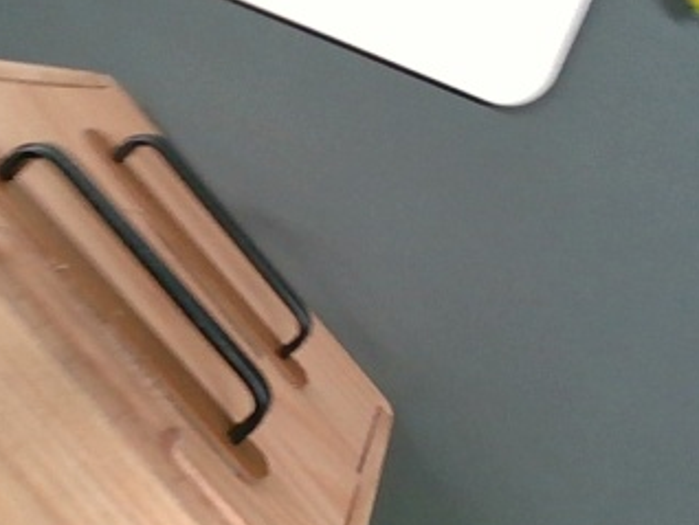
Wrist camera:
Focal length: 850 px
How far from the spot at (425, 49) is the spot at (49, 236) (inches)? Answer: 12.8
How far do you reckon the spot at (242, 438) is from the spot at (275, 126) (inches)? Answer: 12.2
Guess how far the spot at (49, 236) is from the lens. (in inches) Answer: 15.3
How far back from the lens is the spot at (425, 49) (inches)? Answer: 24.1
Do you think the spot at (242, 438) or the spot at (442, 523) is closer to the camera? Answer: spot at (242, 438)
Is the spot at (275, 126) more than 40 in from where the picture was taken? (Y/N) Answer: N.
Tell me the distance from the camera to the spot at (636, 97). (in inches) Answer: 23.6
What's the range from the camera to the spot at (614, 192) (inches)? Answer: 24.2
